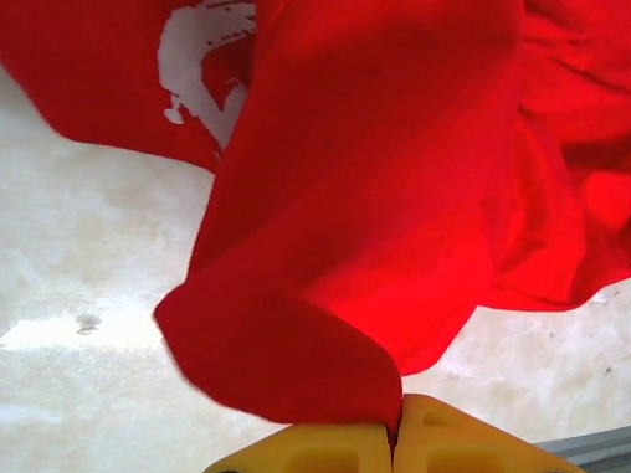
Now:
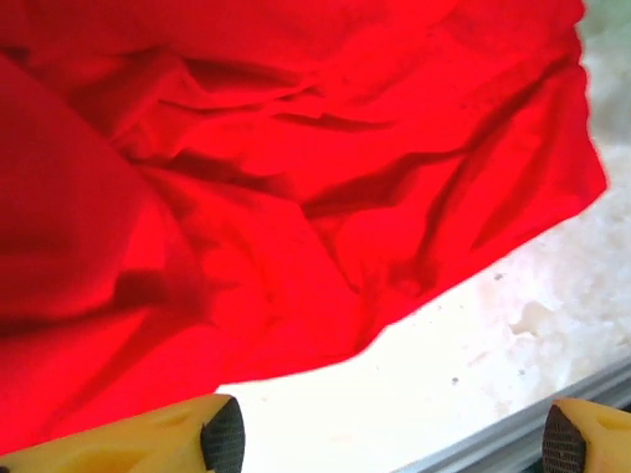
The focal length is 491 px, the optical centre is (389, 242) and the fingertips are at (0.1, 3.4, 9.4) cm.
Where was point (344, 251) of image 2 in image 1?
[584, 203]
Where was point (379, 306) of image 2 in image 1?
[597, 267]
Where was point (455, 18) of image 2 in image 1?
out of view
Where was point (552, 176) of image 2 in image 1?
out of view
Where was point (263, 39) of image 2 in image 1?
out of view
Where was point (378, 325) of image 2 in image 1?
[591, 285]
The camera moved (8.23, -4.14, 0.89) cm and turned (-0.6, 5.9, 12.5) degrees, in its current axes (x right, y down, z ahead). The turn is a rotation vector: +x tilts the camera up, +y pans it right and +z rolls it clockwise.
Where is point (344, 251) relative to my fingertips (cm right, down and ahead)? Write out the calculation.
In image 1: (584, 203)
Lens distortion: small
With the camera's turn undone = (584, 203) rotated by (0.6, -5.9, -12.5) degrees = (515, 165)
Shift in x = 515 - 344 = 171 px
Pixels from centre = 515 - 389 = 126 px
Depth = (focal length * move right - pixels from centre * move ahead) / shift = (491 * 8.23 - 126 * 0.89) / 171 = (4040.93 - 112.14) / 171 = 3928.79 / 171 = 23.0 cm
Right of the camera = (x - centre x) * depth / focal length = (344 - 389) * 23.0 / 491 = -2.1 cm
Down from the camera = (y - centre y) * depth / focal length = (251 - 242) * 23.0 / 491 = 0.4 cm
From the fingertips = (right, down, depth) - fingertips = (-2.1, 0.4, 23.0) - (0.1, 3.4, 9.4) = (-2.2, -3.0, 13.6) cm
Between the fingers? no
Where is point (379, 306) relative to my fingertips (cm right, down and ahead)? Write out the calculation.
In image 1: (597, 267)
Lens distortion: small
With the camera's turn undone = (597, 267) rotated by (0.6, -5.9, -12.5) degrees = (540, 223)
Shift in x = 540 - 379 = 161 px
Pixels from centre = 540 - 389 = 151 px
Depth = (focal length * move right - pixels from centre * move ahead) / shift = (491 * 8.23 - 151 * 0.89) / 161 = (4040.93 - 134.39) / 161 = 3906.54 / 161 = 24.3 cm
Right of the camera = (x - centre x) * depth / focal length = (379 - 389) * 24.3 / 491 = -0.5 cm
Down from the camera = (y - centre y) * depth / focal length = (306 - 242) * 24.3 / 491 = 3.2 cm
From the fingertips = (right, down, depth) - fingertips = (-0.5, 3.2, 24.3) - (0.1, 3.4, 9.4) = (-0.6, -0.2, 14.9) cm
Between the fingers? no
